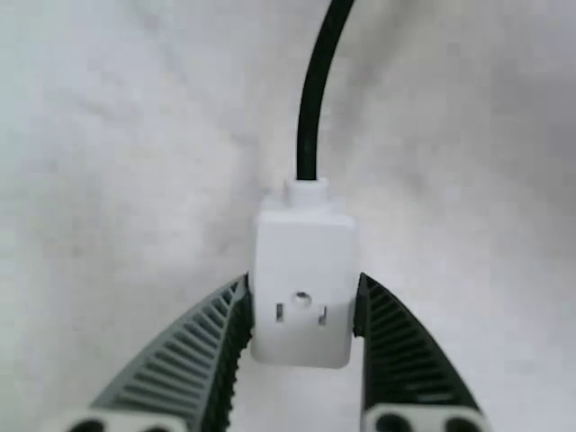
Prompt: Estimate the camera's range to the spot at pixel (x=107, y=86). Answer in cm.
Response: 11.7 centimetres.

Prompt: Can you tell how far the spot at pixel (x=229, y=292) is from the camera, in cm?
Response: Looks like 11.7 centimetres.

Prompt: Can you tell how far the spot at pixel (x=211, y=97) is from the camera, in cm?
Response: Roughly 11.7 centimetres from the viewpoint.

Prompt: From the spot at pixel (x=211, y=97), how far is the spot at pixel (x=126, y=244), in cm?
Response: 5.8 centimetres

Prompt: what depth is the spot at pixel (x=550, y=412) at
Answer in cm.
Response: The spot at pixel (x=550, y=412) sits about 15.4 centimetres away.

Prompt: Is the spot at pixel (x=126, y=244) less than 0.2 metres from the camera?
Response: yes

